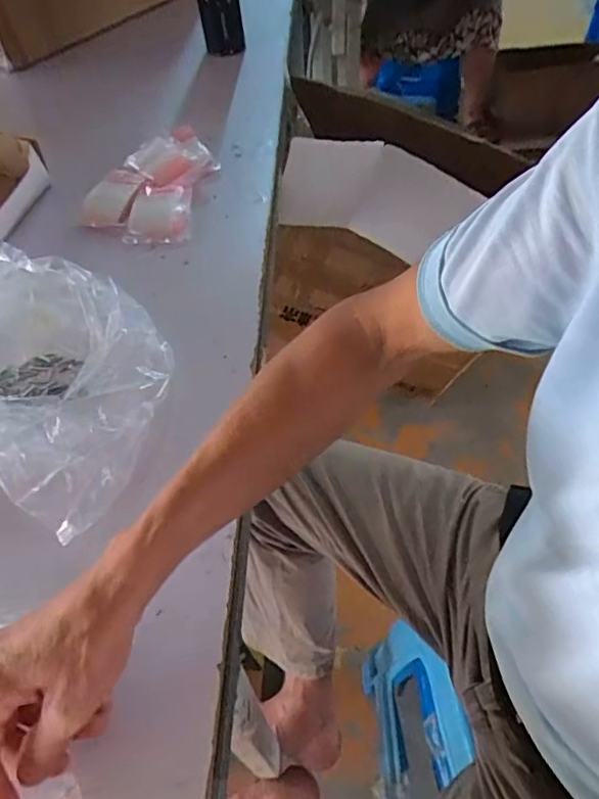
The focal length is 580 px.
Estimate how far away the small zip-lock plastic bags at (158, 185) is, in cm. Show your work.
Edge pixels: (81, 224), (192, 130)
True span ≈ 18.1 cm
Span in pixels = √((192 − 81)² + (224 − 130)²) = 145 px
Depth = focal length × true span / span in pixels = 580 × 18.1 / 145 = 72.4 cm
